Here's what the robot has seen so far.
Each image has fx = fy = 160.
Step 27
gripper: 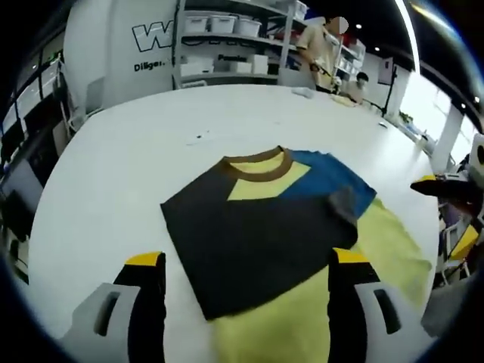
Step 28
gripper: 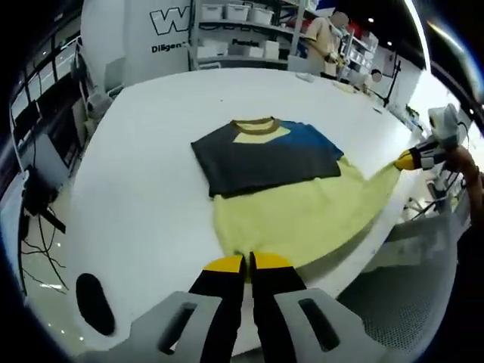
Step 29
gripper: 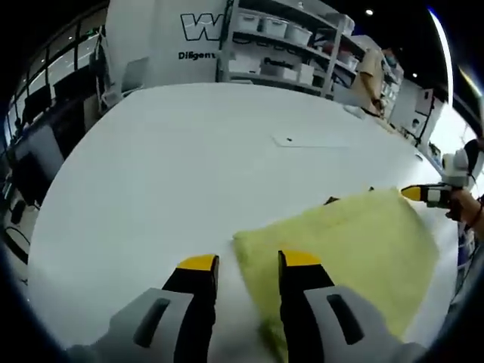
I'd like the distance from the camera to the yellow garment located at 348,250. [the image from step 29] 14 cm
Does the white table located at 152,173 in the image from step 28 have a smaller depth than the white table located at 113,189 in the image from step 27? No
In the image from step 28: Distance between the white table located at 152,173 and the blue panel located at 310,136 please 39 cm
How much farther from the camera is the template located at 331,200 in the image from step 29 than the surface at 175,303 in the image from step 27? 7 cm
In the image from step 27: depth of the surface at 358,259 8 cm
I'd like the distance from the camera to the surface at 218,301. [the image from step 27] 12 cm
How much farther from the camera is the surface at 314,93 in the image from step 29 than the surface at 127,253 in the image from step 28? 212 cm
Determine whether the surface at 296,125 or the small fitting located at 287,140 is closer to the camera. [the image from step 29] The small fitting located at 287,140
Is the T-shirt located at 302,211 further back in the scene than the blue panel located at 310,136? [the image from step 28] No
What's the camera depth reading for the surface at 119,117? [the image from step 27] 48 cm
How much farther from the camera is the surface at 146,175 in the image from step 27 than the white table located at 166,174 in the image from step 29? 6 cm
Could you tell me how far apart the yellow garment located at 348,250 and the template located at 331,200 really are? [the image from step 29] 7 cm
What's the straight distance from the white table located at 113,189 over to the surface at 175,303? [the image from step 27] 22 cm
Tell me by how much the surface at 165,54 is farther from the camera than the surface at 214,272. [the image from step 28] 150 cm
